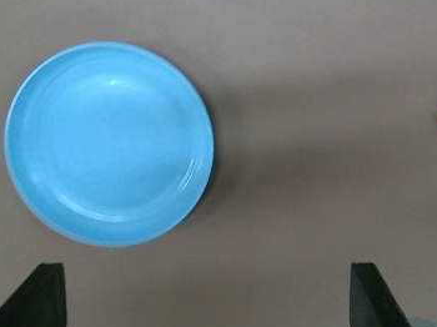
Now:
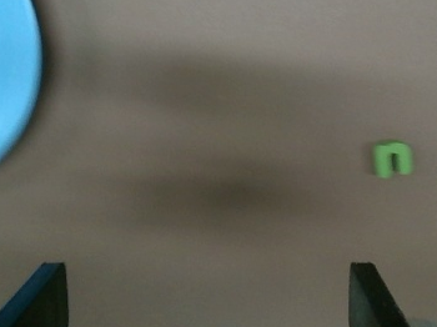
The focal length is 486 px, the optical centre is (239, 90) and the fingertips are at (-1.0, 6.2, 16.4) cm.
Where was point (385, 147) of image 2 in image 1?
out of view
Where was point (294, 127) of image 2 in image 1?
[380, 116]
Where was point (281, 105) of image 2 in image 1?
[367, 103]
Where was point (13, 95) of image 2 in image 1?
[198, 139]
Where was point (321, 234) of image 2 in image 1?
[422, 187]
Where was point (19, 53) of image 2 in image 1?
[193, 111]
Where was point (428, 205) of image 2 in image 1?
out of view
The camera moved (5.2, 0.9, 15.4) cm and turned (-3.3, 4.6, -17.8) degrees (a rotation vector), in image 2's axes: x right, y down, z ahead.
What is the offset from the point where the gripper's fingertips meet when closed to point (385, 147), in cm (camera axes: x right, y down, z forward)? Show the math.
Match in image 1: out of view, so can't triangulate
Depth ≈ 33.0 cm
Right of the camera = (x − centre x) × depth ÷ focal length = (385 − 239) × 33.0 ÷ 486 = 9.9 cm
Down from the camera = (y − centre y) × depth ÷ focal length = (147 − 90) × 33.0 ÷ 486 = 3.9 cm
From the fingertips = (right, down, depth) − fingertips = (9.9, 3.9, 33.0) − (-1.0, 6.2, 16.4) = (10.9, -2.3, 16.6) cm
Is that point where the fingertips would close? no
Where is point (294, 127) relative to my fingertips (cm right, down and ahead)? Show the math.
Match in image 1: (380, 116)
Lens distortion: small
Without the rotation = (380, 116) rotated by (3.3, -4.6, 17.8) degrees = (329, 123)
Disparity in x = 329 − 294 = 35 px
Pixels from centre = 329 − 239 = 90 px
Depth = (focal length × move right − pixels from centre × move ahead) ÷ disparity = (486 × 5.2 − 90 × 15.4) ÷ 35 = (2527.2 − 1386) ÷ 35 = 1141.2 ÷ 35 = 32.6 cm
Right of the camera = (x − centre x) × depth ÷ focal length = (294 − 239) × 32.6 ÷ 486 = 3.7 cm
Down from the camera = (y − centre y) × depth ÷ focal length = (127 − 90) × 32.6 ÷ 486 = 2.5 cm
From the fingertips = (right, down, depth) − fingertips = (3.7, 2.5, 32.6) − (-1.0, 6.2, 16.4) = (4.7, -3.7, 16.2) cm
Is that point where the fingertips would close? no
